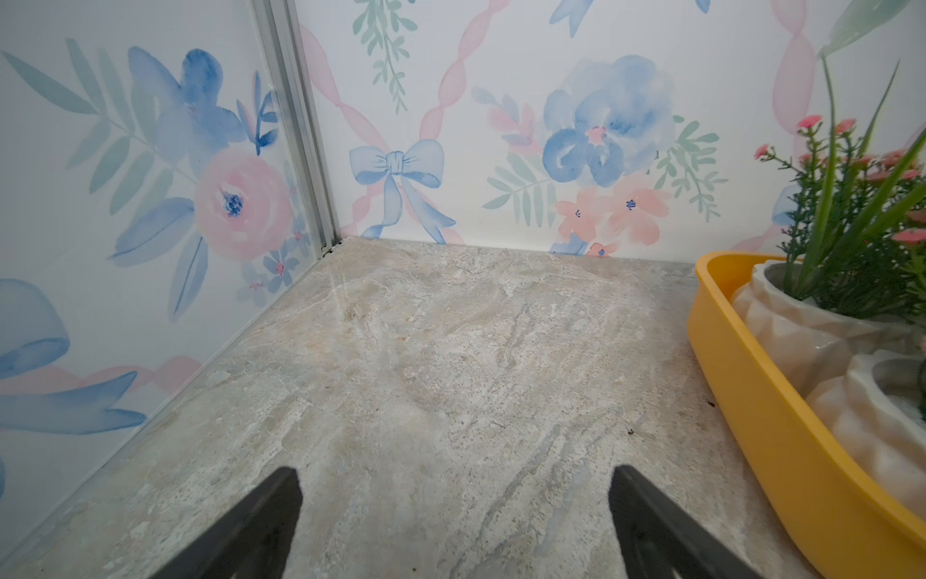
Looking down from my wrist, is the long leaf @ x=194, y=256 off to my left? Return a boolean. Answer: true
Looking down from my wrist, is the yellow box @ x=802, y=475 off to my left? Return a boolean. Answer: false
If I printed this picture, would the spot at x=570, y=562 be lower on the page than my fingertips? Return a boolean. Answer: true
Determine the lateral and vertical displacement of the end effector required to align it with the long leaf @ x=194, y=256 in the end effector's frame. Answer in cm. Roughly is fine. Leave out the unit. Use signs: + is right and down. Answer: [-26, 3]
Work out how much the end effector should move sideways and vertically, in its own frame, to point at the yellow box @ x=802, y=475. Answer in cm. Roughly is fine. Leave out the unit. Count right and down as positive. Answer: [17, 5]
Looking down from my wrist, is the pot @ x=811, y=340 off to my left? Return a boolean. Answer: false
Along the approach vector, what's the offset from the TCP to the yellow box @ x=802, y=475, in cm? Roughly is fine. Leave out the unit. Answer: 4
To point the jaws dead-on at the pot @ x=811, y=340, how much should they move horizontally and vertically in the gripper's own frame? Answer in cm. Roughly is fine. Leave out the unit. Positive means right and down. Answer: [23, 3]
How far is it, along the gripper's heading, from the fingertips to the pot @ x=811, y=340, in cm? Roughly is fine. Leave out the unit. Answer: 11
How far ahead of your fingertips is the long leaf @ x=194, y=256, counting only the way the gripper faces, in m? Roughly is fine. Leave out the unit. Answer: 0.25
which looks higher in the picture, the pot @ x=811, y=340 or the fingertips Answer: the pot @ x=811, y=340
